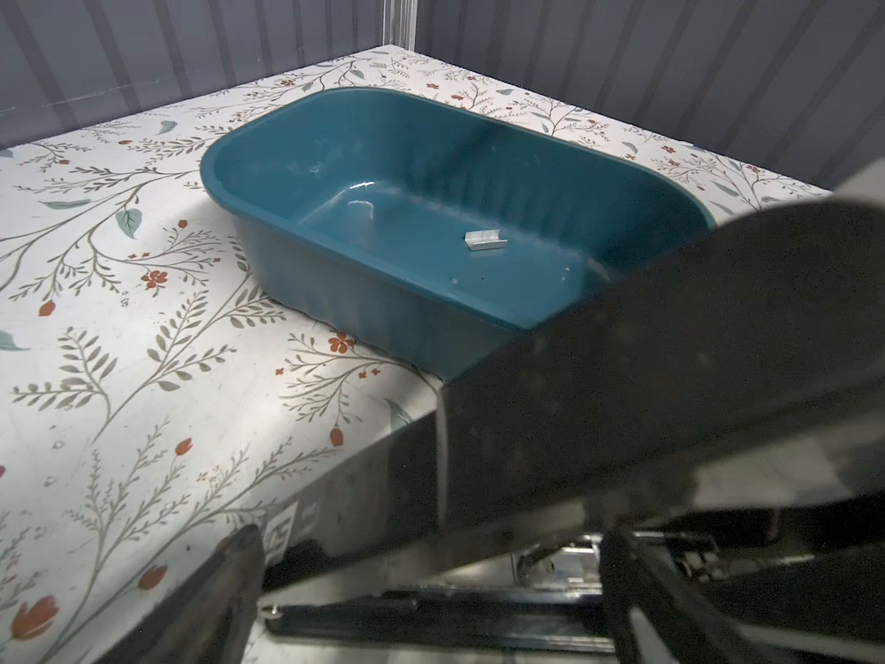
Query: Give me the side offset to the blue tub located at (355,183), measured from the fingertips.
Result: left by 5.3 cm
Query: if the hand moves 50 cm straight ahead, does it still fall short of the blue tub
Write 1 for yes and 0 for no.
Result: 0
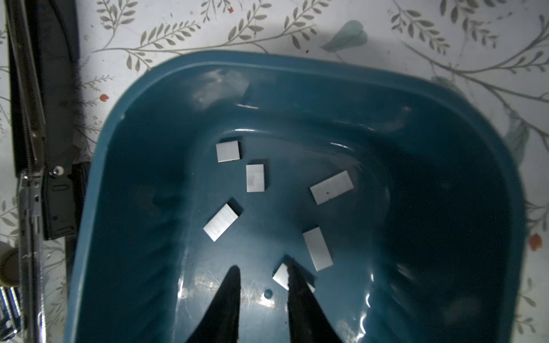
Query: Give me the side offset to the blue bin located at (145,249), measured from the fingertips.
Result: left by 7.1 cm
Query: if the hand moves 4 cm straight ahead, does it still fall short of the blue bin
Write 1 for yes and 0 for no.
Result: 0
